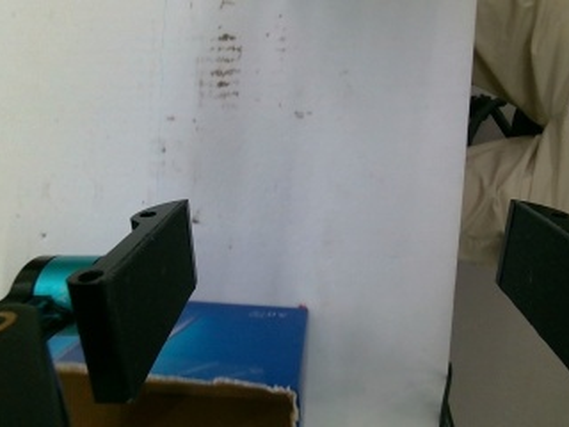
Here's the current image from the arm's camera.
> Point column 123, row 381 further away than point column 303, row 285?
No
> Give me the depth of point column 352, row 66.
35.4 cm
> whats closer to the camera point column 550, row 111 or point column 29, row 75
Point column 29, row 75
> Looking at this photo, what's the depth of point column 411, row 107?
34.9 cm
> Tell me the distance from the viewpoint to point column 317, row 265.
36.4 cm
> Give me the direct distance from point column 317, row 265 to point column 411, row 107.
17.1 cm
> Calculate the distance from point column 352, row 66 to point column 303, row 285.
21.0 cm
